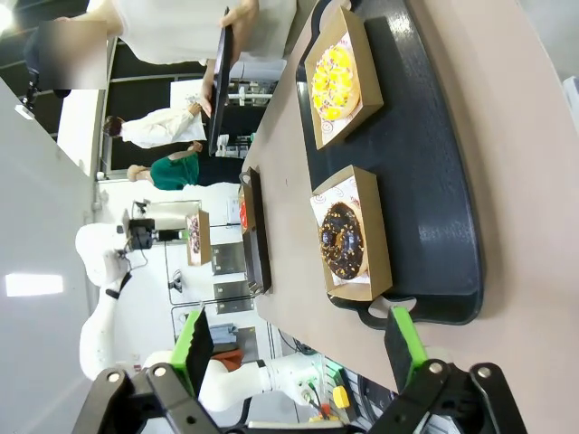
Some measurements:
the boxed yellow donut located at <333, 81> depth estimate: 35.8 cm.
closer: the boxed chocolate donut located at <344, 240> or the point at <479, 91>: The point at <479, 91>.
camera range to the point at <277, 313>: 88.3 cm.
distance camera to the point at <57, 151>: 277.9 cm.
